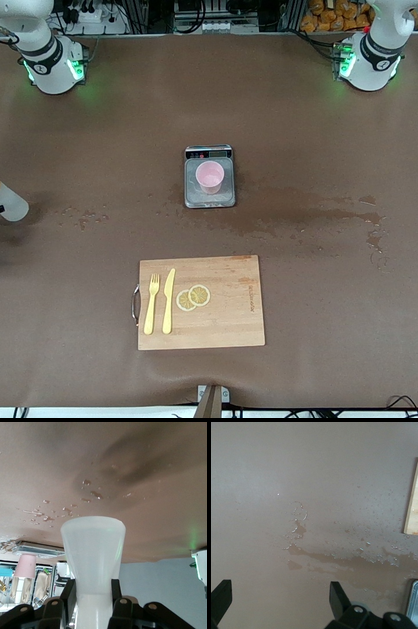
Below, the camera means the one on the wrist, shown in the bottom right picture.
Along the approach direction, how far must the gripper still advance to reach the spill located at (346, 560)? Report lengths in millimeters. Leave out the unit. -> 395
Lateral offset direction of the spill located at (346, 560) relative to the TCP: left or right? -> right
